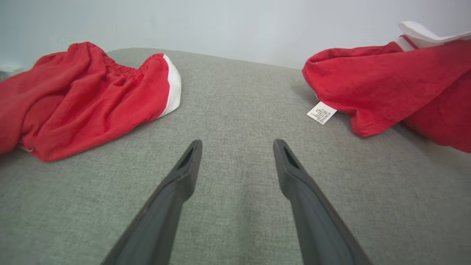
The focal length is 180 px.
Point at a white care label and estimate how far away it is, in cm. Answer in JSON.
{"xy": [321, 112], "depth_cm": 23.1}
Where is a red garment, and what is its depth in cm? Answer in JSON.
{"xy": [75, 102], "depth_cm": 17.1}
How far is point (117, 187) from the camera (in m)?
0.144
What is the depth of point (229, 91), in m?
0.255
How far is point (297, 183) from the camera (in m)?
0.075
